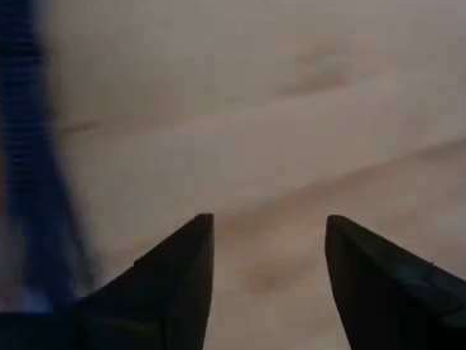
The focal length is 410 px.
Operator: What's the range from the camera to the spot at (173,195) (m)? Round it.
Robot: 0.15m
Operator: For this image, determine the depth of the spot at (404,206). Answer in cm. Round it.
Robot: 23cm
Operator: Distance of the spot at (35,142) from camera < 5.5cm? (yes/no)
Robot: No
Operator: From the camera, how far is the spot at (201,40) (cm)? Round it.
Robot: 13cm
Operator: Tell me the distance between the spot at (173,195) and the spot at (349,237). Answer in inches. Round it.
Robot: 3in
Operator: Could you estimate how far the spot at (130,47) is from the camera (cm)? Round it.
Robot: 12cm
